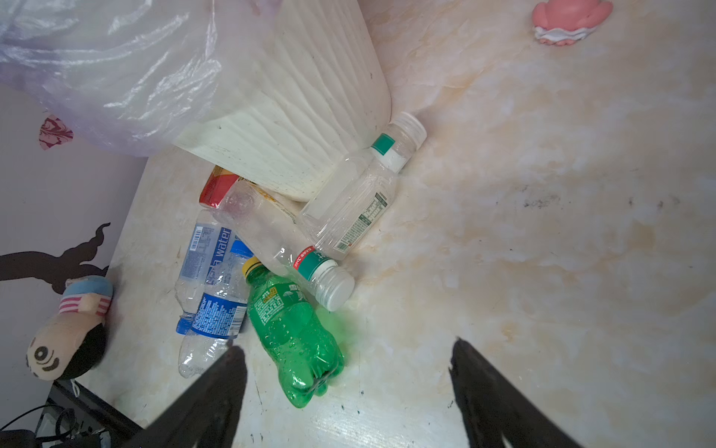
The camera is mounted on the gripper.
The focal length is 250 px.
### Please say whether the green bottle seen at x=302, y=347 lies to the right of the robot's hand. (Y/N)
N

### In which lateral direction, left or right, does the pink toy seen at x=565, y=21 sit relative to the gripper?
right

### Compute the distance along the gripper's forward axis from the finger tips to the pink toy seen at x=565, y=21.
around 0.228 m

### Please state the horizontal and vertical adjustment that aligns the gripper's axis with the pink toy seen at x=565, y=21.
0.203 m to the right, then 0.136 m up

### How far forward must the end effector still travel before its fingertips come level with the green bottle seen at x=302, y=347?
around 0.097 m

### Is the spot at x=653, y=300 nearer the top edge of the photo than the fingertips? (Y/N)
Y

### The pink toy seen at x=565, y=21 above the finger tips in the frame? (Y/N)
Y

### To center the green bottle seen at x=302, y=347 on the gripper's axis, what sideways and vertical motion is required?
0.046 m to the left, then 0.121 m down

